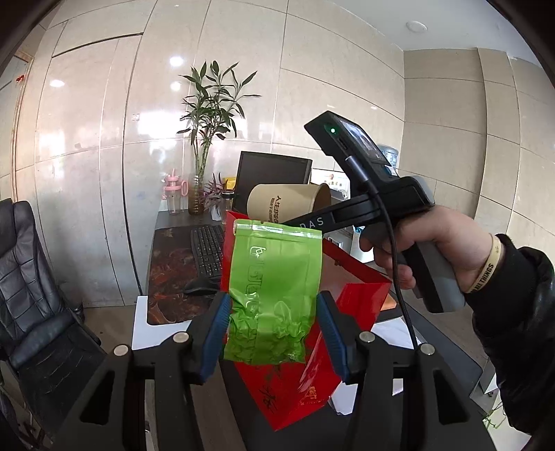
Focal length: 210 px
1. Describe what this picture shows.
A black two-fingered gripper holds a shiny item in front of a desk while a person's hand grips a black device beside it.
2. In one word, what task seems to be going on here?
Packing
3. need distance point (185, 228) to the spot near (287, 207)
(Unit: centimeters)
92
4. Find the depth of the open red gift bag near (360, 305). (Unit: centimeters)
19
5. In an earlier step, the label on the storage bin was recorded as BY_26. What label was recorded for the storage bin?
The storage bin's label was recorded as BY_26.
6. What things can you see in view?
There is a green pouch, a red bag or carton, a black handheld device, a tan cylinder, a keyboard, a tall plant and a black chair.
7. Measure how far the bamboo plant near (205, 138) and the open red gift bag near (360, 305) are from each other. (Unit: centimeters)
130
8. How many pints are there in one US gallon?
Eight pints
